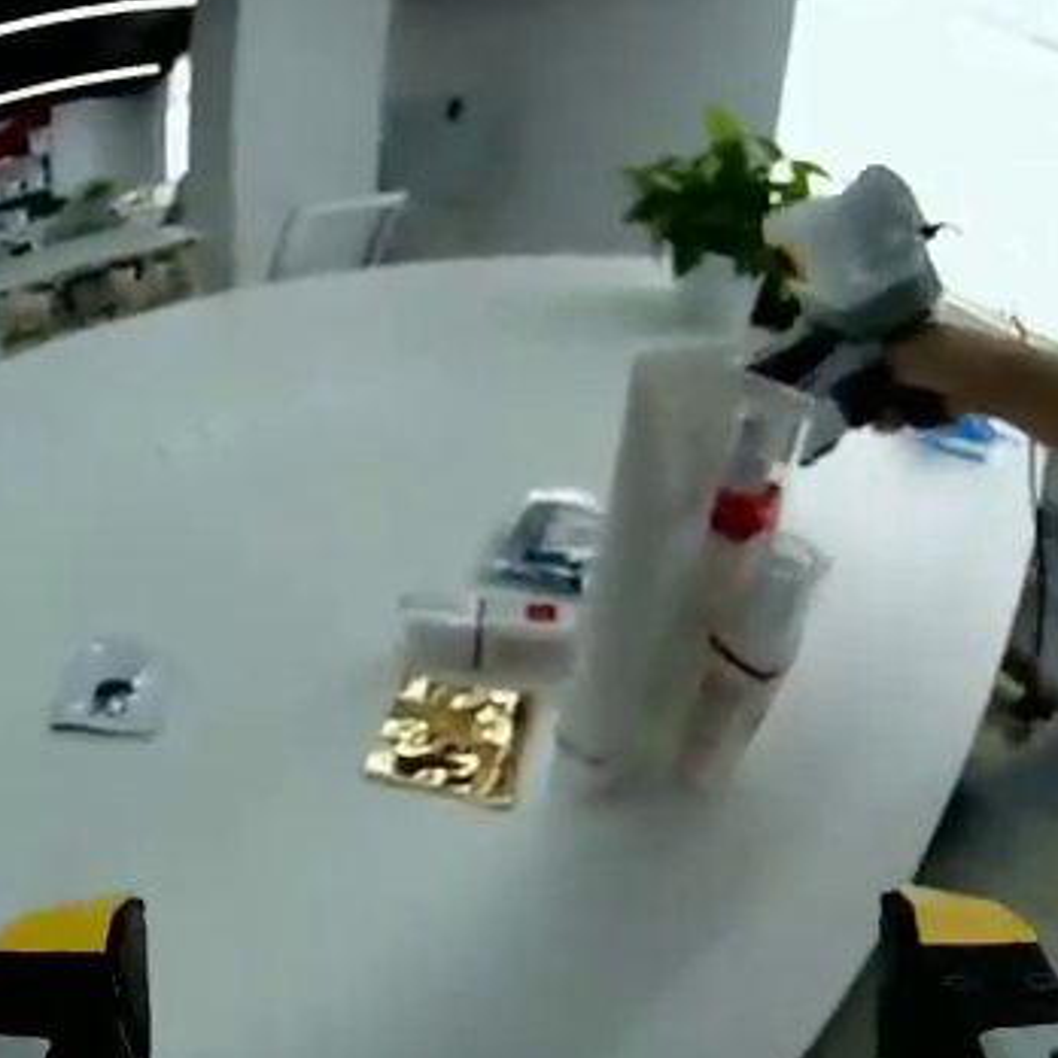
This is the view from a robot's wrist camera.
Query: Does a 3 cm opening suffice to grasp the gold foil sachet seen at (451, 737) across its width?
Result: no
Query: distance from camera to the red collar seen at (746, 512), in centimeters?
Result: 21 cm
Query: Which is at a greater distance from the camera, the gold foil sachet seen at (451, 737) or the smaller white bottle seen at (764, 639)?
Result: the gold foil sachet
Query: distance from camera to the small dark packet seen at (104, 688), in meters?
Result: 0.28 m
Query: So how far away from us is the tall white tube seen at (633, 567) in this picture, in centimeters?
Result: 18 cm
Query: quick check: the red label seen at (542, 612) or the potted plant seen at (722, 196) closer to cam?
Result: the red label
